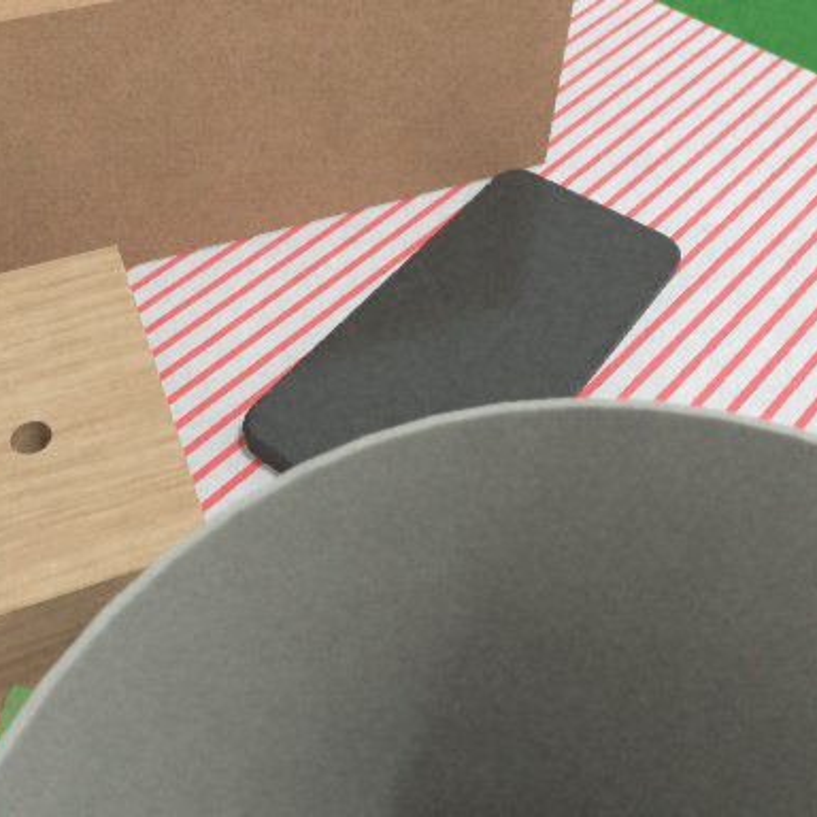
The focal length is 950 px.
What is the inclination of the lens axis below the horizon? About 53°.
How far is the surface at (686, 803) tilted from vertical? About 3°.
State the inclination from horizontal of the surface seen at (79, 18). About 89°.
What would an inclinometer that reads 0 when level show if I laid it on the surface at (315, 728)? About 88°.
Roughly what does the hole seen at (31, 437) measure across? About 0.9 centimetres.
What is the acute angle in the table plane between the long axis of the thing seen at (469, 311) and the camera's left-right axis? About 54°.
